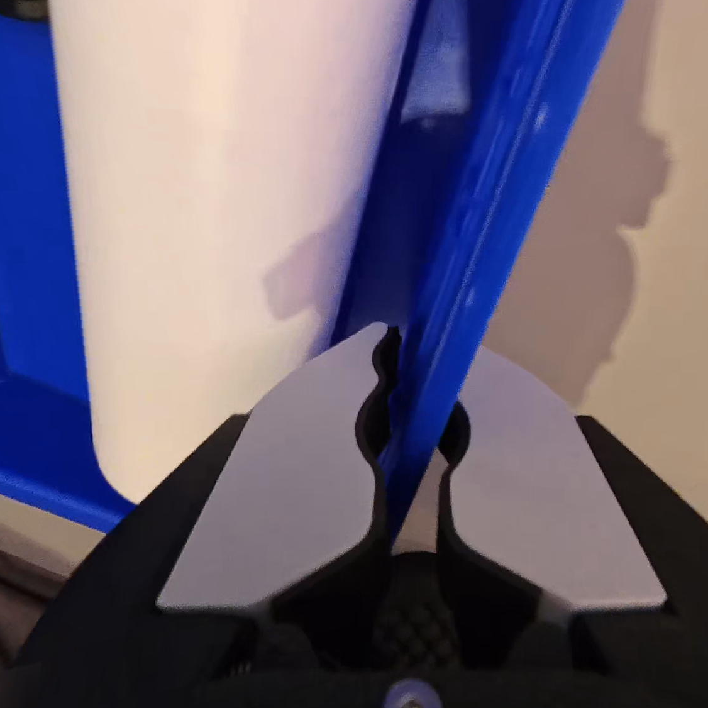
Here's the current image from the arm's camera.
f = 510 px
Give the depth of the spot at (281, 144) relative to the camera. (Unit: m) 0.105 metres
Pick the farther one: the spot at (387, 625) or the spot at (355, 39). The spot at (387, 625)
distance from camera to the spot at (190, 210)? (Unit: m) 0.112 metres
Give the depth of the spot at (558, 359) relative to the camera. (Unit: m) 0.179 metres
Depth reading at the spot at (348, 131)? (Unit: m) 0.110 metres
